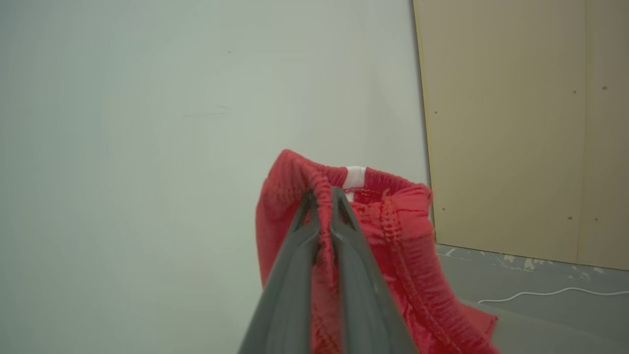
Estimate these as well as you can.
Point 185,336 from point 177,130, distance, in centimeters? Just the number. 35.7
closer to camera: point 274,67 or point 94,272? point 94,272
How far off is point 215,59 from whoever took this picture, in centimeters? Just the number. 44.2
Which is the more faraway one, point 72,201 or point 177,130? point 177,130
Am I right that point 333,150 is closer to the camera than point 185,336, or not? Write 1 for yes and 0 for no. 0
